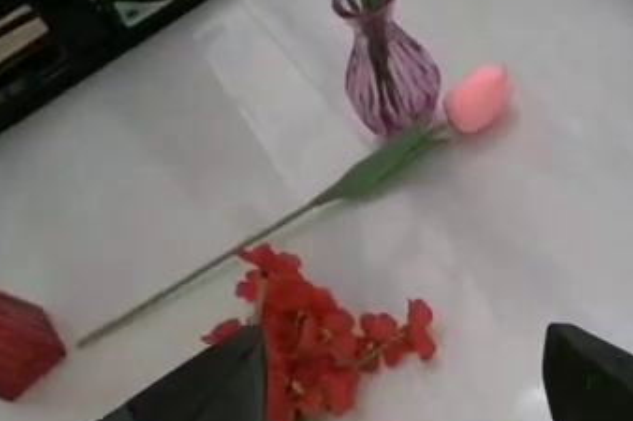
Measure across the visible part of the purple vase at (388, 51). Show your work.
Actual size ≈ 4.7 cm
Opposite edges: (347, 72), (414, 39)
Size in the image = √((414 - 347)² + (72 - 39)²) = 75 px
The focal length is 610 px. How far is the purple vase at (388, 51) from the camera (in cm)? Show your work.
Distance = focal length × actual size / size in the image = 610 × 4.7 / 75 = 38.2 cm
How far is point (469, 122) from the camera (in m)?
0.404
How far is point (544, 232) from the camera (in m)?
0.370
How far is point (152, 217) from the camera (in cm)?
46.6
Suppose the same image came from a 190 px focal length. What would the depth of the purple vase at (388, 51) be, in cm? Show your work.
Distance = focal length × actual size / size in the image = 190 × 4.7 / 75 = 11.9 cm
